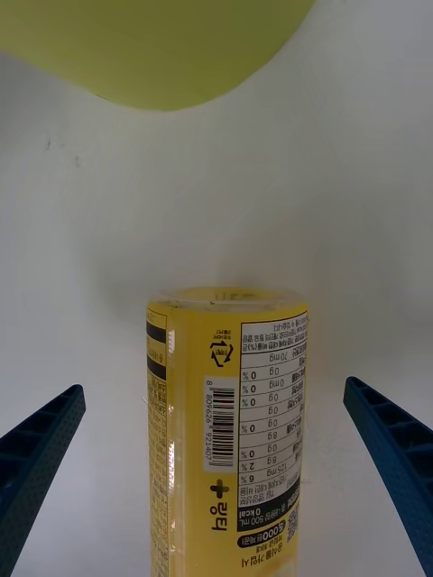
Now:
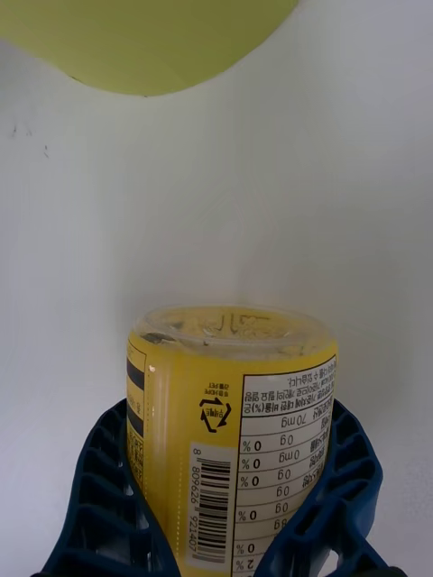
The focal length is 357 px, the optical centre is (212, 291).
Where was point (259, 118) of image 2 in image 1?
[264, 128]
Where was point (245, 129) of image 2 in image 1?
[253, 138]
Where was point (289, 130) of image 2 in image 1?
[291, 138]
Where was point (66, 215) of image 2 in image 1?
[96, 217]
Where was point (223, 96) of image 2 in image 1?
[232, 109]
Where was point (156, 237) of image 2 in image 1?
[176, 235]
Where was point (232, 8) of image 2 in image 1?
[239, 39]
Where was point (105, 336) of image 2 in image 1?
[134, 323]
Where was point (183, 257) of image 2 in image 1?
[201, 252]
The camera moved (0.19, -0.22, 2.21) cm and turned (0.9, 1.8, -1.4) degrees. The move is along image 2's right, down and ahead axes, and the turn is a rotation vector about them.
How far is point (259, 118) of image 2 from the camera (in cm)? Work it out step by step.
In image 1: (264, 128)
Lens distortion: small
With the camera's turn undone = (264, 128) rotated by (-0.9, -1.8, 1.4) degrees = (256, 137)
Shift in y = 137 − 118 = 19 px
Pixels from centre = 137 − 291 = -154 px
Depth = (focal length × move down − pixels from centre × move ahead) ÷ shift = (357 × (-0.22) − (-154) × 2.21) ÷ 19 = (-78.54 − (-340.34)) ÷ 19 = 261.8 ÷ 19 = 13.8 cm
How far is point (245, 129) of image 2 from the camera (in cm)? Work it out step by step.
In image 1: (253, 138)
Lens distortion: small
With the camera's turn undone = (253, 138) rotated by (-0.9, -1.8, 1.4) degrees = (245, 146)
Shift in y = 146 − 129 = 17 px
Pixels from centre = 146 − 291 = -145 px
Depth = (focal length × move down − pixels from centre × move ahead) ÷ shift = (357 × (-0.22) − (-145) × 2.21) ÷ 17 = (-78.54 − (-320.45)) ÷ 17 = 241.91 ÷ 17 = 14.2 cm
